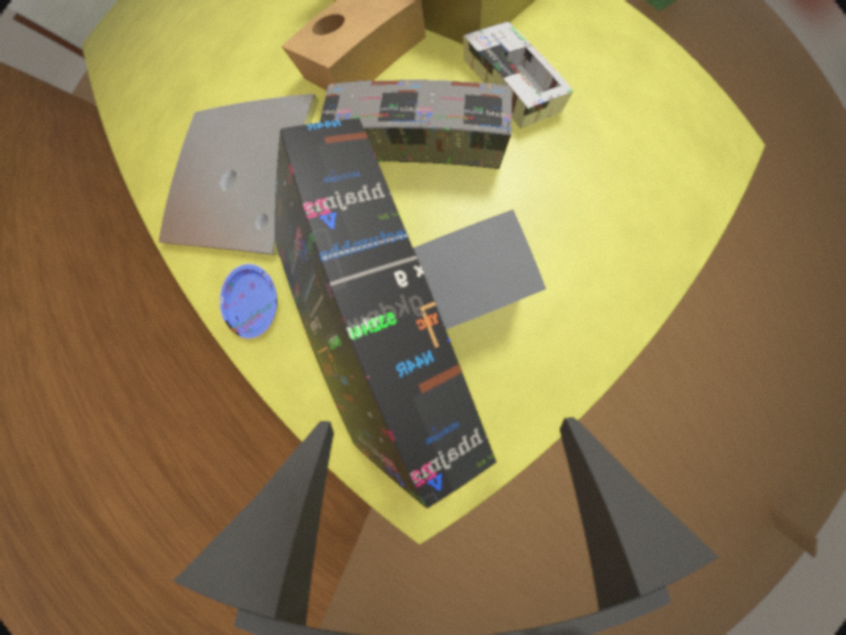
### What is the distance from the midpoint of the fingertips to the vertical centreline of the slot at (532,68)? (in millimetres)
240

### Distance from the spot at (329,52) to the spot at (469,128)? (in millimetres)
133

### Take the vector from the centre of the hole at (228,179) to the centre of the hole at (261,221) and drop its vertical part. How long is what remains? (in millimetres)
63

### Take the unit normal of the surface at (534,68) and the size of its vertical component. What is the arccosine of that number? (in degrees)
88

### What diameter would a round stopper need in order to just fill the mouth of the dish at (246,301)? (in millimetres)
54

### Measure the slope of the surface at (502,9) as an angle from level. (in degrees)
90

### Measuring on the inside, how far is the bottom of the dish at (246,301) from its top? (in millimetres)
7

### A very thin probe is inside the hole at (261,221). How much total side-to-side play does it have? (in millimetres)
14

